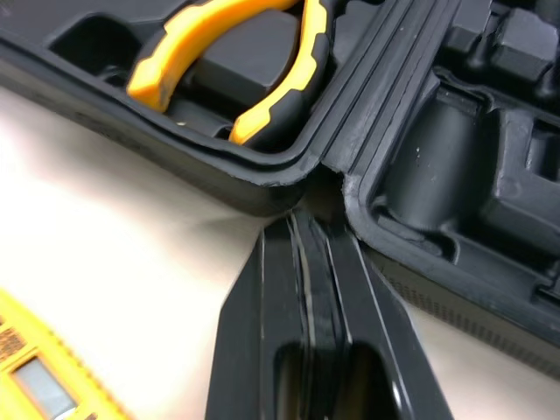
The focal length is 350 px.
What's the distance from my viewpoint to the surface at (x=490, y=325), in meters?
0.085
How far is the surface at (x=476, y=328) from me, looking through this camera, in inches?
3.6
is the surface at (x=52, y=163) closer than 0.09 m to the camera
no
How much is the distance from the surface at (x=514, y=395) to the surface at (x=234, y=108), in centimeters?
11.8
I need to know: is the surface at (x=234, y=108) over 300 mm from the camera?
no
